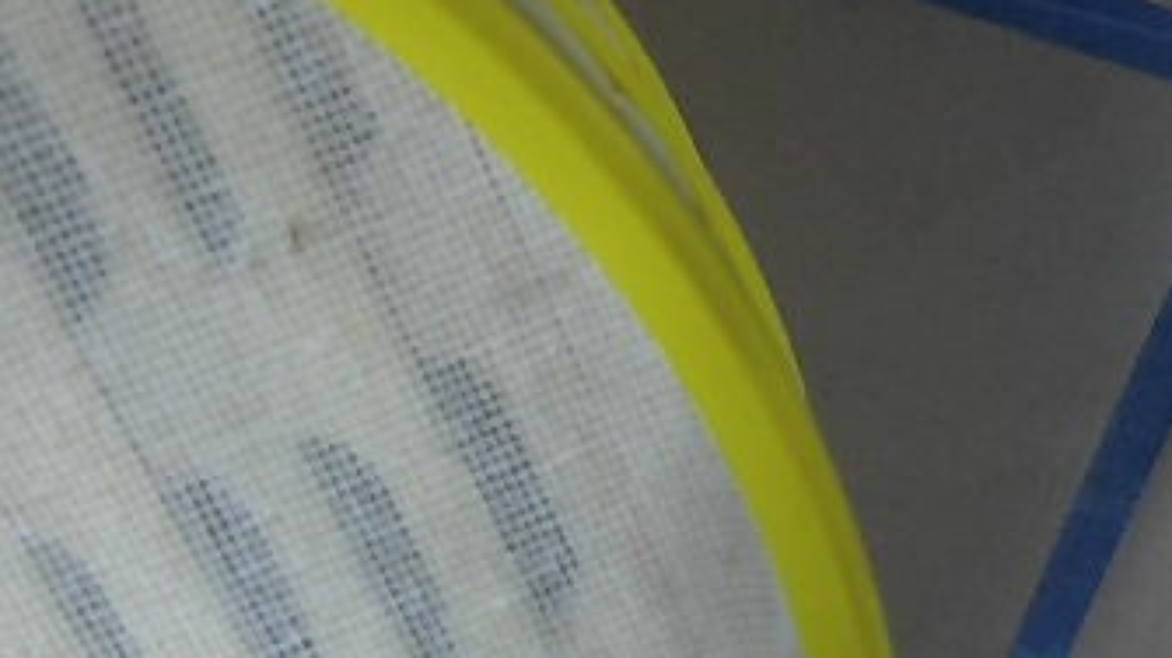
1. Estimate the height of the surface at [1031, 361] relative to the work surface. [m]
0.000 metres
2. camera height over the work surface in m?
0.229 metres
